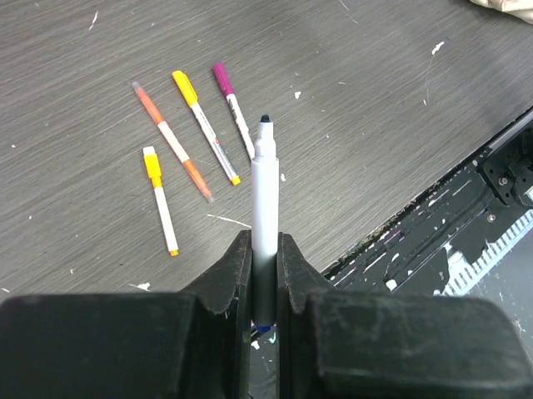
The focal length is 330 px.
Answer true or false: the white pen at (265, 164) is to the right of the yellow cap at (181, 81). true
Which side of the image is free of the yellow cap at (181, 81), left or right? right
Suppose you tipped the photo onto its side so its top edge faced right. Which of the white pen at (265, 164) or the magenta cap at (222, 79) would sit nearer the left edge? the white pen
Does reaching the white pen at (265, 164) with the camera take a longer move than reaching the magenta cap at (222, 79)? no
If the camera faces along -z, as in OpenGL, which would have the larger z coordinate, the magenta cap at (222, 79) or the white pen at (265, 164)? the white pen
